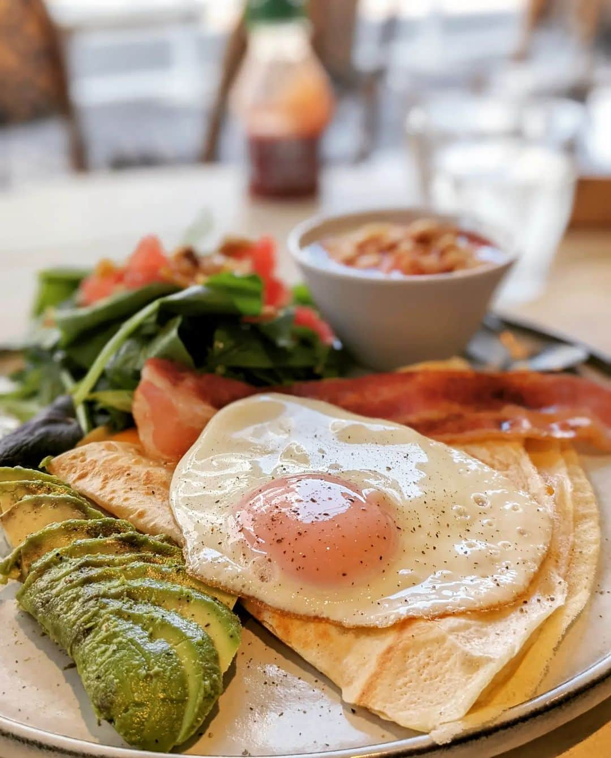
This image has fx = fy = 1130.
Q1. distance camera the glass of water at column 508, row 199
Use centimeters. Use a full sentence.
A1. The camera depth at the glass of water at column 508, row 199 is 56.3 centimeters.

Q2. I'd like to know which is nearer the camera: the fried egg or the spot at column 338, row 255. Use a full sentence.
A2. Of the two, the fried egg and the spot at column 338, row 255, the one nearest the camera is the fried egg.

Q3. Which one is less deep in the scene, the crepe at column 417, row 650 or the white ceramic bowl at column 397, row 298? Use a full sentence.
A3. Depth-wise, of the crepe at column 417, row 650 and the white ceramic bowl at column 397, row 298, the nearer is the crepe.

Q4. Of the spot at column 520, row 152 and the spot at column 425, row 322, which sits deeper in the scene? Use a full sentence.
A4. In terms of distance to the camera, between the spot at column 520, row 152 and the spot at column 425, row 322 the larger belongs to the spot at column 520, row 152.

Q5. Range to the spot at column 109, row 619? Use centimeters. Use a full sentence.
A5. Judging by eye, the spot at column 109, row 619 is 29.0 centimeters from the camera.

